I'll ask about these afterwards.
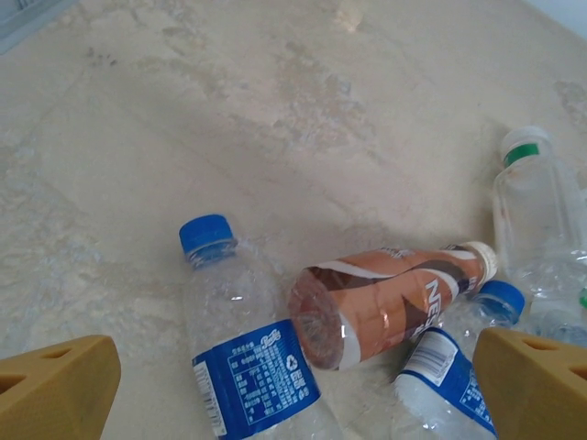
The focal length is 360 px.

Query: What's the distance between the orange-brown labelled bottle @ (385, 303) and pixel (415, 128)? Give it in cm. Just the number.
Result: 20.9
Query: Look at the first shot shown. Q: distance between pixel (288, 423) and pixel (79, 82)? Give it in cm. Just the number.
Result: 26.1
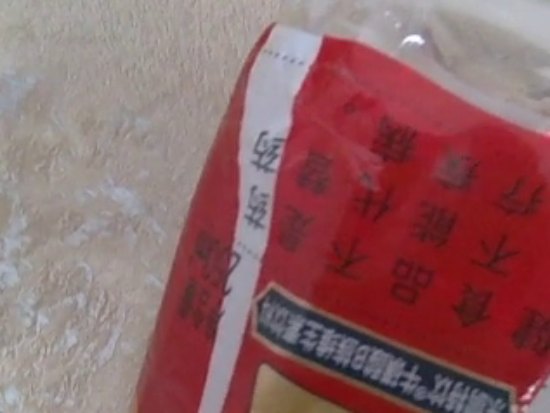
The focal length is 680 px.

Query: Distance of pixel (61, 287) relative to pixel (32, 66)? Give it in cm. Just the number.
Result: 4.3
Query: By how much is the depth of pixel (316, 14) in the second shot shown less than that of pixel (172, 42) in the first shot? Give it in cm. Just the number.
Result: 17.1
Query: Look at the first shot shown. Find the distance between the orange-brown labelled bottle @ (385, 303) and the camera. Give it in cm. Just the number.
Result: 18.9
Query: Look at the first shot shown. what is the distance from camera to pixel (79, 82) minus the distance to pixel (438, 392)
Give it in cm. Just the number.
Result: 5.5
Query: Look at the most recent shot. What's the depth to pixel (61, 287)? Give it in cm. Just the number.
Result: 13.4
